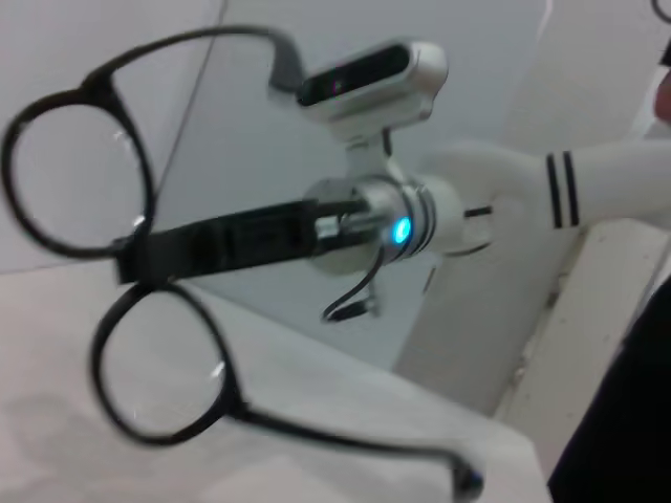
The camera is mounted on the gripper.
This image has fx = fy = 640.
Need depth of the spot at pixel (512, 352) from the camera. 1974 mm
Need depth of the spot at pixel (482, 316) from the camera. 1835 mm
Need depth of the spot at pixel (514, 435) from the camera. 787 mm
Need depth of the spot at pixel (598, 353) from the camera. 1880 mm
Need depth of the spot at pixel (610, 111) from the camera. 1888 mm
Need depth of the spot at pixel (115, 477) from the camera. 402 mm
